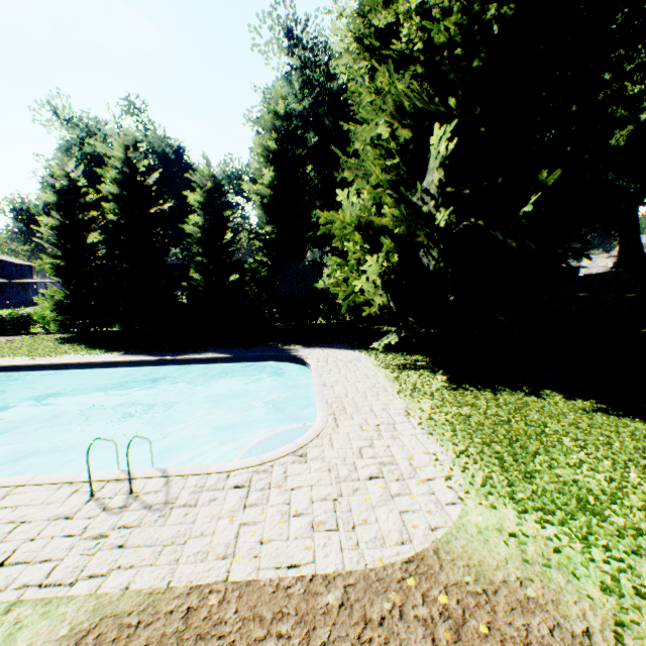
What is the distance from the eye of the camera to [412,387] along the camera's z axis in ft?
35.8

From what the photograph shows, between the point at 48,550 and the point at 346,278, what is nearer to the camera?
the point at 48,550

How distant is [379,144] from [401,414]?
41.4 ft

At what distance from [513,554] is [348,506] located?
2366 mm

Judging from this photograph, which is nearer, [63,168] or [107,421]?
[107,421]

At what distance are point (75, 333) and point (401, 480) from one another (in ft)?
91.5

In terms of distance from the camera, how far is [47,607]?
12.7ft

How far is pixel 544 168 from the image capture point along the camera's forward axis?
12.2 meters

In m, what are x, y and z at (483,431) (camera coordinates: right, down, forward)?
(3.82, 2.57, 7.66)

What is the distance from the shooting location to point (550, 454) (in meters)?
6.71

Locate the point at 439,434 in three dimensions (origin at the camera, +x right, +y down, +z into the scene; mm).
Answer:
(2766, 2646, 7664)

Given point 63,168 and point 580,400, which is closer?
point 580,400

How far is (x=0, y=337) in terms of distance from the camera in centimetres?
2372

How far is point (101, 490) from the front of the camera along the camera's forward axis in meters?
5.93

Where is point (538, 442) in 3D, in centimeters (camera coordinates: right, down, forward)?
(480, 266, 719)

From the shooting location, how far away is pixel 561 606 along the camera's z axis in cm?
368

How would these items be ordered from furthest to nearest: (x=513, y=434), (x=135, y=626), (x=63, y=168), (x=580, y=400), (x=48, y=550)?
(x=63, y=168)
(x=580, y=400)
(x=513, y=434)
(x=48, y=550)
(x=135, y=626)

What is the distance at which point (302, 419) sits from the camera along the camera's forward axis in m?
13.2

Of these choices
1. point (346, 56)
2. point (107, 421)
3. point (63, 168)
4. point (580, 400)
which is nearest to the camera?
point (580, 400)

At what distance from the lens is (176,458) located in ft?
33.5

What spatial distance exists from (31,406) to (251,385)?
1067cm

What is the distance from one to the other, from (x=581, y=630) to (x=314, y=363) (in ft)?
37.1

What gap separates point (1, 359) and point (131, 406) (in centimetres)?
730
